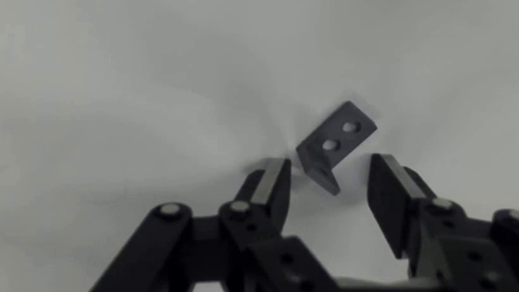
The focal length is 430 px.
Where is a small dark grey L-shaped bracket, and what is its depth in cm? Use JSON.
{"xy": [343, 137], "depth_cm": 15.7}
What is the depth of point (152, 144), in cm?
15.3
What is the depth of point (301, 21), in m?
0.139
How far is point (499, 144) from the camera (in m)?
0.170
